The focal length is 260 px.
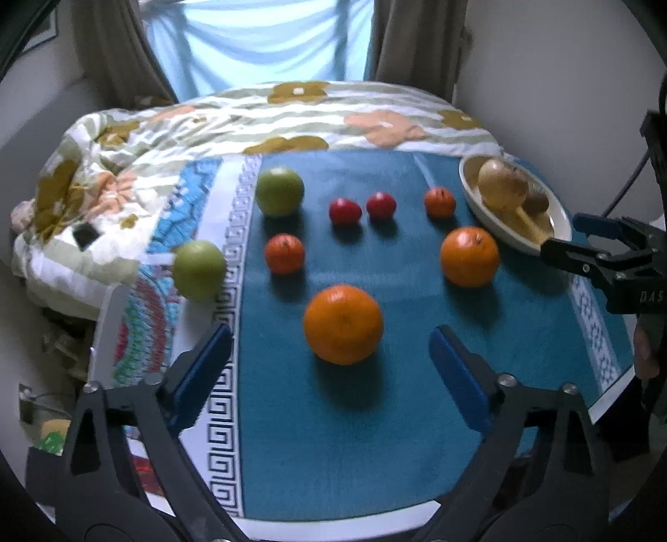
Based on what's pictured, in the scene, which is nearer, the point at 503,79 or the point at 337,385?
the point at 337,385

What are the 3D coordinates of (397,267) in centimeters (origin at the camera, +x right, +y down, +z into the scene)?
(6.1, 1.1, 24.7)

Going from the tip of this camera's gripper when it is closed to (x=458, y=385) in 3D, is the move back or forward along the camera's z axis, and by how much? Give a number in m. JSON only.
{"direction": "back", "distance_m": 0.051}

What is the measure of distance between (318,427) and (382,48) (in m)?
1.589

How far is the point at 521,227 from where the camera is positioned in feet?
0.933

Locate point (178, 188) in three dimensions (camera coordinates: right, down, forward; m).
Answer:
(-0.222, -0.096, 0.311)

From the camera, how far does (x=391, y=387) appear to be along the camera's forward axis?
0.178 meters

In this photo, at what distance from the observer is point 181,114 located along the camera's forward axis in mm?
822

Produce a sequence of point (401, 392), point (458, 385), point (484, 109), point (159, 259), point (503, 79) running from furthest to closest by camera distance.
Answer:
point (484, 109)
point (503, 79)
point (159, 259)
point (401, 392)
point (458, 385)

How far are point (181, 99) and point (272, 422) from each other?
1.753 meters

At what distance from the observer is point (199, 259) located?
193 millimetres

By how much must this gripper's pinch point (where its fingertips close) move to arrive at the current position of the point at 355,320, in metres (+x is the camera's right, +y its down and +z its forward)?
(0.015, 0.008, 0.039)

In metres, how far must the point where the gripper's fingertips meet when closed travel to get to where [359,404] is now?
0.089

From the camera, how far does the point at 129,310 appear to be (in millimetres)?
199

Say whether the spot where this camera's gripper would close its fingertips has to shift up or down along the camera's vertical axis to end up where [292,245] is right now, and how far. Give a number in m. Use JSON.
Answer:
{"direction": "up", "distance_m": 0.044}

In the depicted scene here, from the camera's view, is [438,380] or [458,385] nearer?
[458,385]

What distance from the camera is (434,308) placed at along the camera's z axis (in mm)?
220

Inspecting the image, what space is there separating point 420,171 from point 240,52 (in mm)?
1417

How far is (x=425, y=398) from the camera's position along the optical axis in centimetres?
17.2

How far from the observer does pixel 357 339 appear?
0.550 feet

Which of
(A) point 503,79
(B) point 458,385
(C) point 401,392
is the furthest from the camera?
(A) point 503,79

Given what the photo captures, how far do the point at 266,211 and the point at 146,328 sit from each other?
0.570 feet

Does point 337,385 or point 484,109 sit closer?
point 337,385

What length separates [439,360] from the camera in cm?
9.9

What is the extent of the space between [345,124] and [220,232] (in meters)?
0.686

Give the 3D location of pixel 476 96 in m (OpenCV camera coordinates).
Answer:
(0.770, -0.859, 1.040)

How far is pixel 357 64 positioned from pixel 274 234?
152.4 cm
